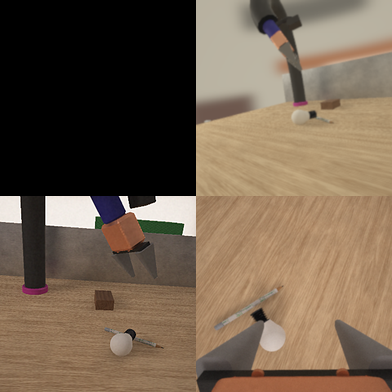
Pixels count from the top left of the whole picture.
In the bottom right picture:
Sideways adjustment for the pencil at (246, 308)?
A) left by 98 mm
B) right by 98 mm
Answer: A) left by 98 mm
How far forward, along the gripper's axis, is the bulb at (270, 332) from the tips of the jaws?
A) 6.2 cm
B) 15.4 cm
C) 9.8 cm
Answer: C) 9.8 cm
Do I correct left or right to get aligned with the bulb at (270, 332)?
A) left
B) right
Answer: A) left
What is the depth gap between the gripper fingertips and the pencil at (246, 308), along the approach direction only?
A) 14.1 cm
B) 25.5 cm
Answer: A) 14.1 cm
